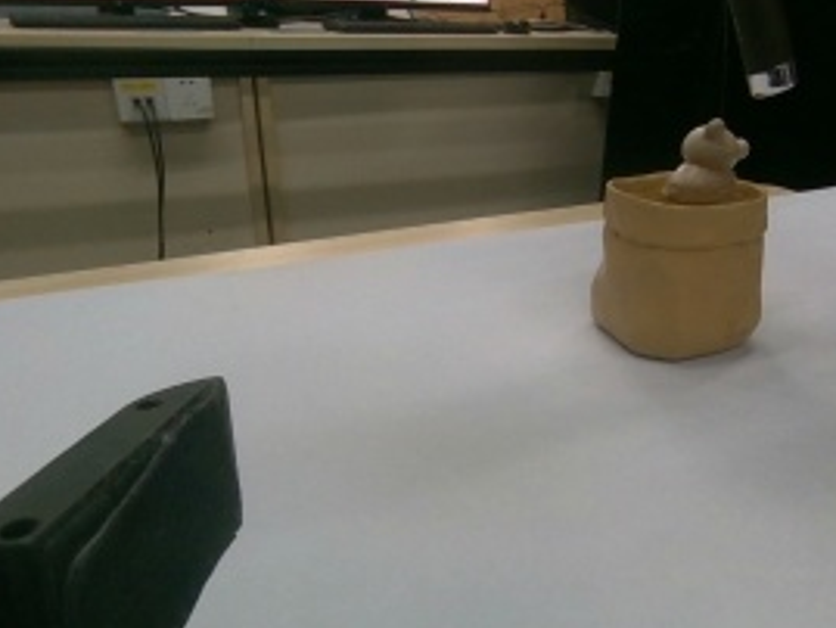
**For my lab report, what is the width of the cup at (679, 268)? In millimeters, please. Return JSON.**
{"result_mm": 76}

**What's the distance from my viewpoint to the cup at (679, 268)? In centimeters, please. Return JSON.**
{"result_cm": 31.0}

